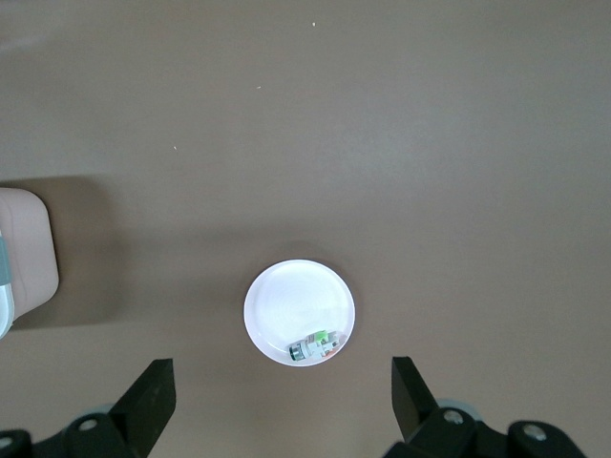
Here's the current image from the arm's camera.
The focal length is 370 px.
Tell me how far it is between the spot at pixel column 370, row 260 and the white plate at column 277, row 314.
Answer:
The real-world distance between the spot at pixel column 370, row 260 and the white plate at column 277, row 314 is approximately 18.1 cm.
How far does the spot at pixel column 359, row 426 lie from the point of view of this shot?
Answer:
The distance between the lens and the spot at pixel column 359, row 426 is 65.0 cm.
What depth does the camera see the white plate at column 277, row 314 at?
Answer:
The estimated depth of the white plate at column 277, row 314 from the camera is 62.0 cm.
I want to know how far the spot at pixel column 152, row 442 is from the camera.
Answer:
Judging by eye, the spot at pixel column 152, row 442 is 12.6 cm from the camera.
please estimate depth for the spot at pixel column 569, row 152
Answer:
Judging by eye, the spot at pixel column 569, row 152 is 57.8 cm from the camera.
